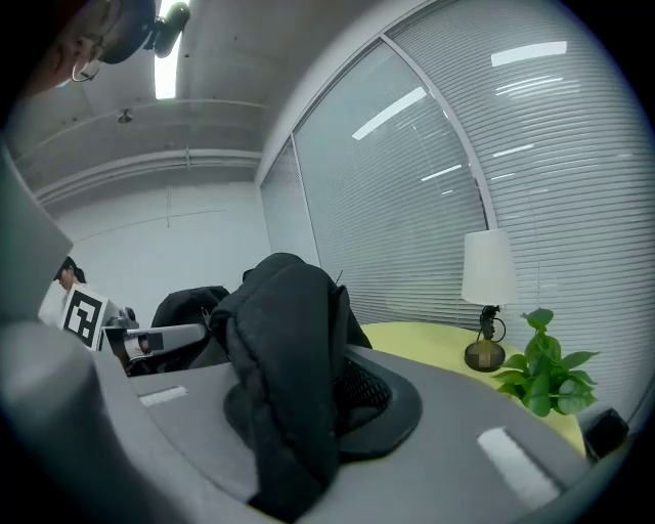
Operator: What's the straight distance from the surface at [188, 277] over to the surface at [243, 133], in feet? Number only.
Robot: 8.1
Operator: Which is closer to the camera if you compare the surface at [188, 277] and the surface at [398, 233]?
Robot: surface at [398, 233]
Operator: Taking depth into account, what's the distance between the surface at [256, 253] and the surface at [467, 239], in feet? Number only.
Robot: 7.6
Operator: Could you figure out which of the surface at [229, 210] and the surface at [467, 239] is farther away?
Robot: surface at [229, 210]
